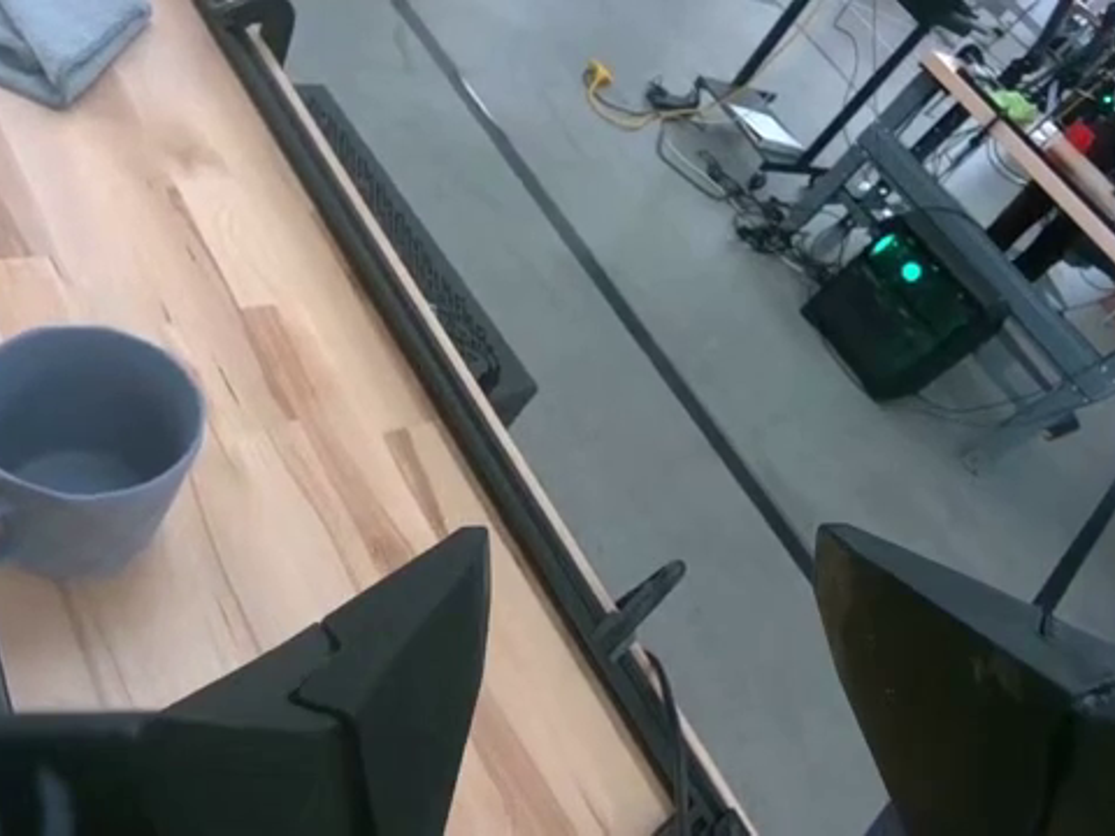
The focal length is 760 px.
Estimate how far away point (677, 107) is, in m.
3.146
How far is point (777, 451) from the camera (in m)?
2.173
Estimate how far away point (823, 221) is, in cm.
296.9
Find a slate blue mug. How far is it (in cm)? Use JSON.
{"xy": [80, 414], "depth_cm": 35.5}
